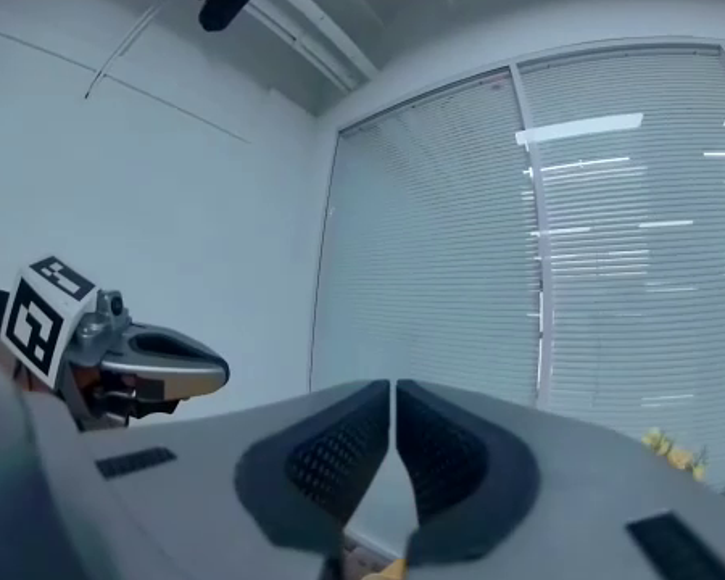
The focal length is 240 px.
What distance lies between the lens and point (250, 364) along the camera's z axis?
1254 mm

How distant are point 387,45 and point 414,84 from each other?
0.60 metres

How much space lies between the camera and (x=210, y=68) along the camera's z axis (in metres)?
0.97

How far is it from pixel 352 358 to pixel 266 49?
213.3cm

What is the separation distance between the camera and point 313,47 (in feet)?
3.46

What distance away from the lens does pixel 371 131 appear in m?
1.23

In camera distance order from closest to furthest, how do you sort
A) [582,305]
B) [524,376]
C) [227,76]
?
[582,305]
[524,376]
[227,76]

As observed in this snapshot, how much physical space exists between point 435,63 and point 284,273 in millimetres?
1504

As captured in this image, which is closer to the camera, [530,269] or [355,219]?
[530,269]

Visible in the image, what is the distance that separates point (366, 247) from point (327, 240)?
0.949 ft

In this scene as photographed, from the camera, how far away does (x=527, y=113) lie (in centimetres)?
69.6

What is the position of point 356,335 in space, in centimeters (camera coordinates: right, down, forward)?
(-2.8, 21.7, 114.9)

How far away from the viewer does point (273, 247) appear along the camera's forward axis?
1.38 meters

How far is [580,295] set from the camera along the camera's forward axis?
598 mm

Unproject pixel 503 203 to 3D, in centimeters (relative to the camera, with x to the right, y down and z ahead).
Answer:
(52.3, -31.4, 77.7)

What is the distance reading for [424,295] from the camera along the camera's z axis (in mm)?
957

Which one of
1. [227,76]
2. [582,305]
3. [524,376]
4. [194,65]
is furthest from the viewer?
[227,76]

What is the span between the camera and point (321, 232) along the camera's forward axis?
1365 mm

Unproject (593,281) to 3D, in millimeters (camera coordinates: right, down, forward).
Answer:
(719, -7, 572)

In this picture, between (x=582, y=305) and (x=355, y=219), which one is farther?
(x=355, y=219)

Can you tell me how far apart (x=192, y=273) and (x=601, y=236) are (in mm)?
1653

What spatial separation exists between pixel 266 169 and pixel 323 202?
41.0cm
